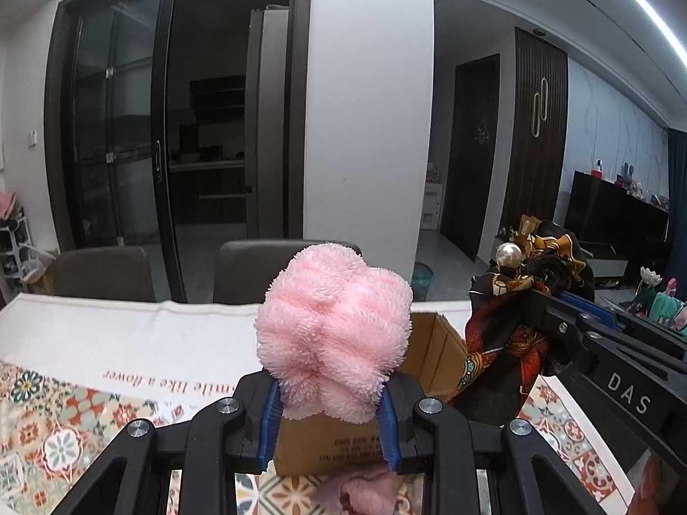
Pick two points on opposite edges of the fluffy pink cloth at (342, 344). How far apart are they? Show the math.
Real span ~ 4.8 cm
Edges: (263, 304), (392, 370)
Span in the image = sqrt((392 - 263)**2 + (370 - 304)**2) = 145 px
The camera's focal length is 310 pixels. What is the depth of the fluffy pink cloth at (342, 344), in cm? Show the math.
Depth = focal length * real span / span in the image = 310 * 4.8 / 145 = 10.3 cm
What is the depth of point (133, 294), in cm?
68.4
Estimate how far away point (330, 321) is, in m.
0.095
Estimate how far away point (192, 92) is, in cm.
283.4
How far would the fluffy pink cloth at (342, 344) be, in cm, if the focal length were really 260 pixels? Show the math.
Depth = focal length * real span / span in the image = 260 * 4.8 / 145 = 8.6 cm
